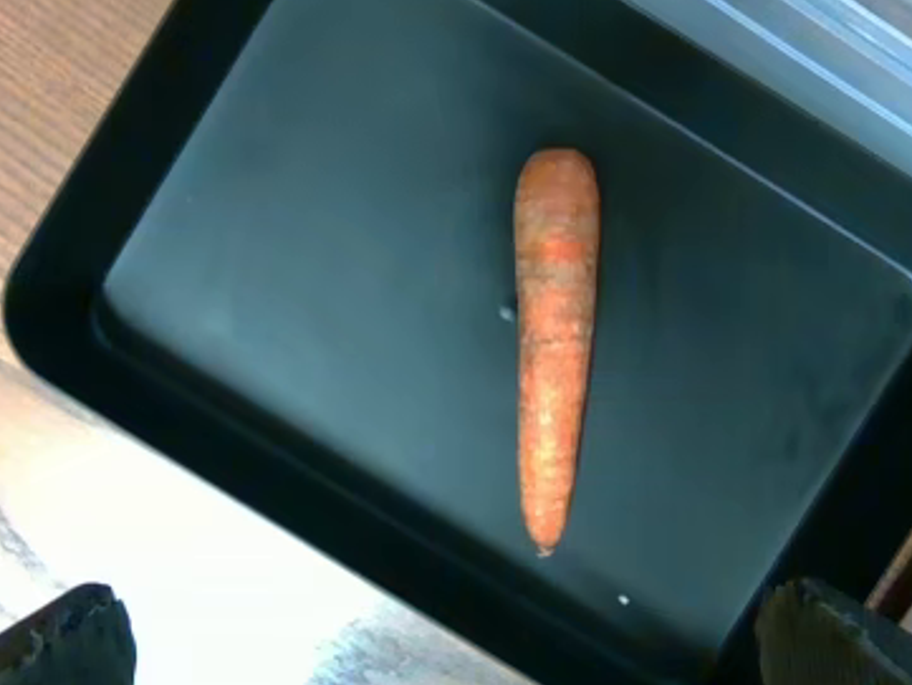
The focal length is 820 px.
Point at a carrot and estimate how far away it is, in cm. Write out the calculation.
Position in the image: (554, 203)
Edges: (555, 150), (555, 544)
Apparent span = 544 − 150 = 394 px
Actual span ≈ 12.7 cm
Distance from the camera = focal length × actual span ÷ apparent span = 820 × 12.7 ÷ 394 = 26.4 cm
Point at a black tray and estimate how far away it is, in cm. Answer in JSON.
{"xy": [264, 281], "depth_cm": 27.9}
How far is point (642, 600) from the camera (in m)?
0.28
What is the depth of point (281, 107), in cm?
27.8
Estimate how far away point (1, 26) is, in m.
0.28
